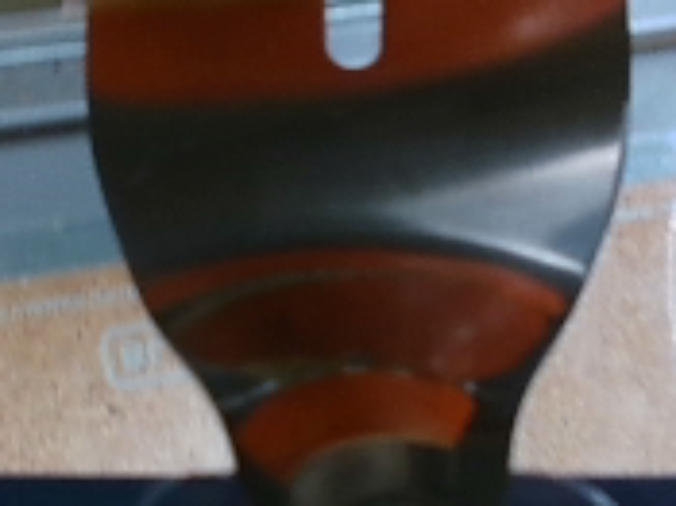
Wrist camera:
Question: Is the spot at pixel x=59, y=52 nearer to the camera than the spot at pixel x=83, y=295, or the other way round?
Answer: the spot at pixel x=59, y=52

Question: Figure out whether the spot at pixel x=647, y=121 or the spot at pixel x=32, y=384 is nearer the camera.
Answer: the spot at pixel x=647, y=121

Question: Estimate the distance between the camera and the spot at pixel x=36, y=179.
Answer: 184 mm

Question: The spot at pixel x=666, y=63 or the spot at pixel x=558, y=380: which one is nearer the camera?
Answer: the spot at pixel x=666, y=63

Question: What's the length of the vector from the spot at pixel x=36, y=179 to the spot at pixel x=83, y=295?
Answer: 76 mm

